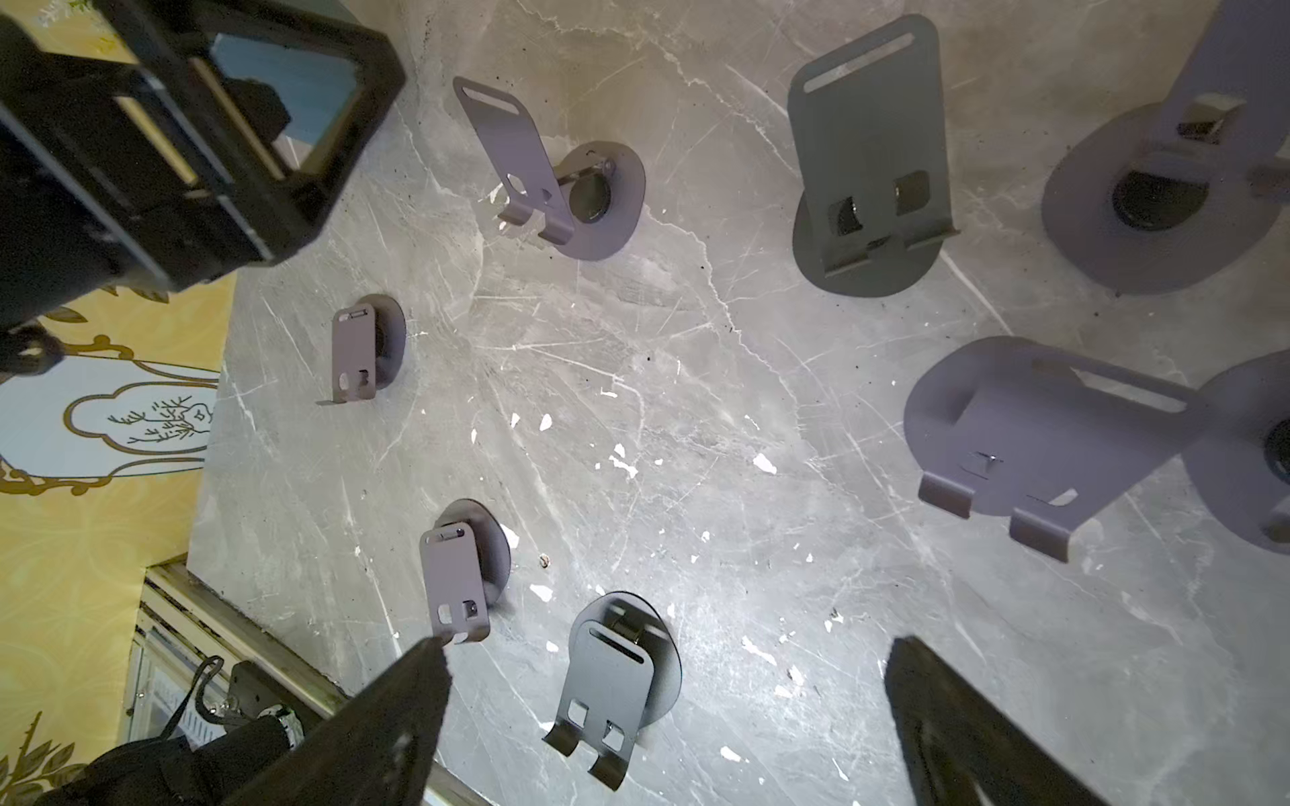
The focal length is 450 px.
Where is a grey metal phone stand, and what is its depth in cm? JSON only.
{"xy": [867, 119], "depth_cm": 19.3}
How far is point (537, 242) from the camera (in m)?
0.358
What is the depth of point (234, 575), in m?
0.493
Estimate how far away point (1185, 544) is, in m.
0.212
